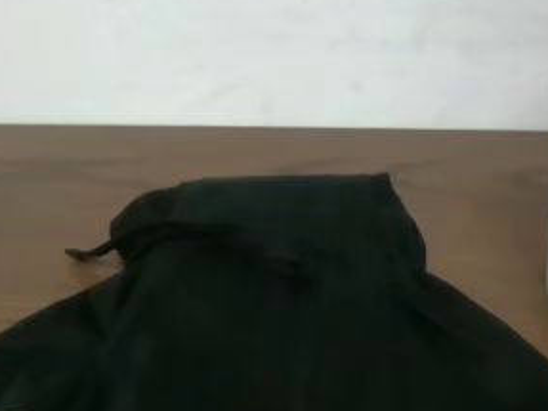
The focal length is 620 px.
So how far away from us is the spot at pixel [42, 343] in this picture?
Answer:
Approximately 321 millimetres.
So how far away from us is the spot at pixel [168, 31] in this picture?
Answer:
Approximately 565 millimetres.
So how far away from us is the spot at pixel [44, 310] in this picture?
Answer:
Approximately 347 millimetres.
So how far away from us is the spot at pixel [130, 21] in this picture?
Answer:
Approximately 563 millimetres.
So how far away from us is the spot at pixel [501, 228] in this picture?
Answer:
Approximately 447 millimetres.
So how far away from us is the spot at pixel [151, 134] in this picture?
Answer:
Approximately 600 millimetres.
